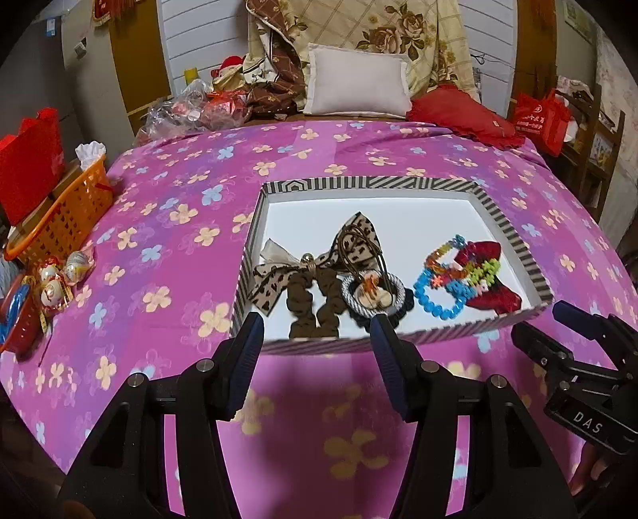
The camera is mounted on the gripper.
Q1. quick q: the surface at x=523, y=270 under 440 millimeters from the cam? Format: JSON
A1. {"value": true}

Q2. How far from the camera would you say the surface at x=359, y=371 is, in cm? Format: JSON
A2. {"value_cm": 18.7}

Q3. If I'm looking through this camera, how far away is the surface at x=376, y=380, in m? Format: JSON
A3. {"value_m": 0.180}

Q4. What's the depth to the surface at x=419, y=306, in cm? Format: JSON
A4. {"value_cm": 22.1}

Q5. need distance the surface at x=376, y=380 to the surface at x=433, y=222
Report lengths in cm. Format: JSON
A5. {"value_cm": 22.0}

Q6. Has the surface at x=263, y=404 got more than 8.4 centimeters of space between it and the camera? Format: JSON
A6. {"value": true}

